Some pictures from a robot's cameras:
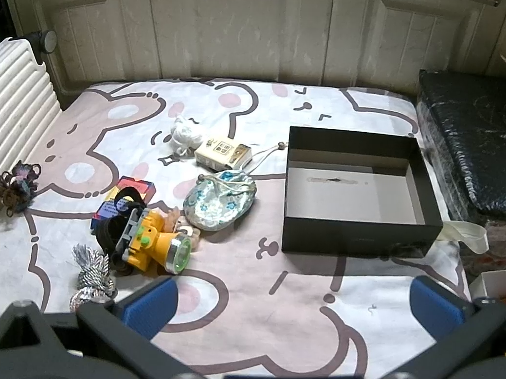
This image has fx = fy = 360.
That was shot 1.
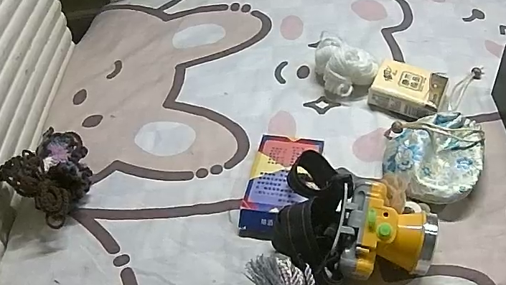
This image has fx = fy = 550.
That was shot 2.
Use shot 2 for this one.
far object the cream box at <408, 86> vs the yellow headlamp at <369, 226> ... The cream box.
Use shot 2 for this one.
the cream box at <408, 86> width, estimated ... 7.1 cm.
